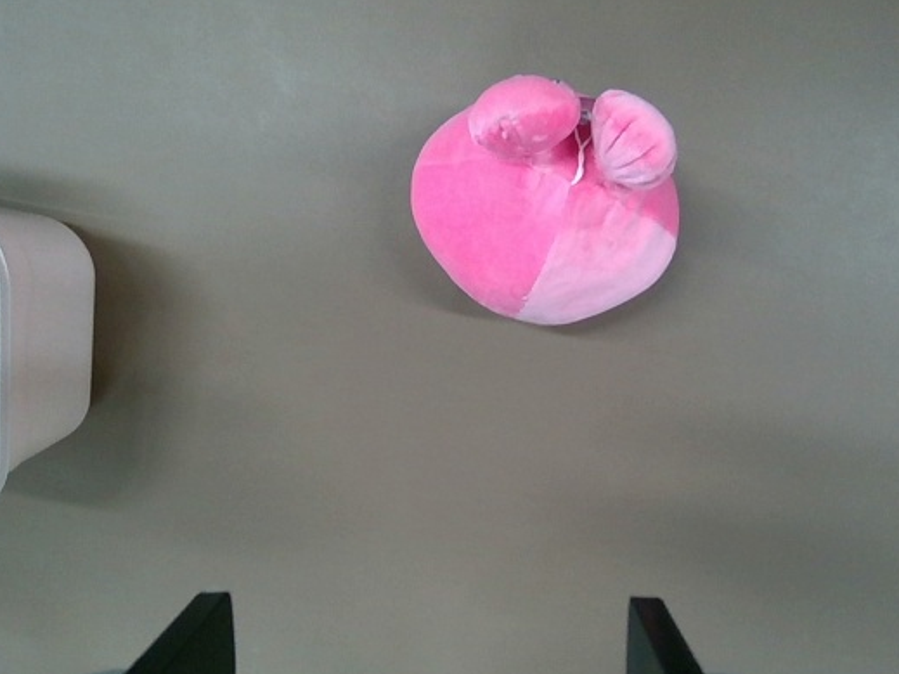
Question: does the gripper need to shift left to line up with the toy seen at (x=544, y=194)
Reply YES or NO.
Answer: NO.

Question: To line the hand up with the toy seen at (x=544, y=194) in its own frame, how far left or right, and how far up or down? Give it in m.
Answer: It's 0.049 m to the right and 0.134 m up in the gripper's frame.

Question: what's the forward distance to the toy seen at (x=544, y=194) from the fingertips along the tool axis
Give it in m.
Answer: 0.243 m in the pointing direction.

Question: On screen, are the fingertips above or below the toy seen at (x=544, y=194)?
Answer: The fingertips appear below the toy seen at (x=544, y=194) in the 2D image.

